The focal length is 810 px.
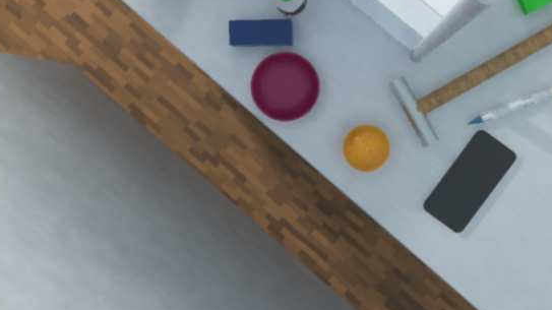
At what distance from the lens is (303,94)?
124.3 centimetres

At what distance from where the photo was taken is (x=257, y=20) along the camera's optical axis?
47.66 inches

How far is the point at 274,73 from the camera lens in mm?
1246

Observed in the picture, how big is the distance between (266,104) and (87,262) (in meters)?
0.356

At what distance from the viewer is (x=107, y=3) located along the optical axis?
7.043ft

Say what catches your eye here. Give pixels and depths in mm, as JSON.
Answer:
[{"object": "hammer", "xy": [480, 74], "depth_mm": 1196}, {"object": "bowl", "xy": [285, 86], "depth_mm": 1246}, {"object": "phone", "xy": [470, 181], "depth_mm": 1222}]

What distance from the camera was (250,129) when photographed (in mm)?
2128

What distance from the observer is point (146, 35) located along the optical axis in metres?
2.141

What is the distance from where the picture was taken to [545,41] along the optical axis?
1185 millimetres

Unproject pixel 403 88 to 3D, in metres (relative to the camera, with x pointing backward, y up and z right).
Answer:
(-1.207, 0.099, 0.190)

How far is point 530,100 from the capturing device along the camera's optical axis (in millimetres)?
1202

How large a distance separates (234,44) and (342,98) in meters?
0.183

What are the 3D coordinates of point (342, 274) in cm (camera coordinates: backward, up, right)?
(-212.4, -31.6, 17.4)
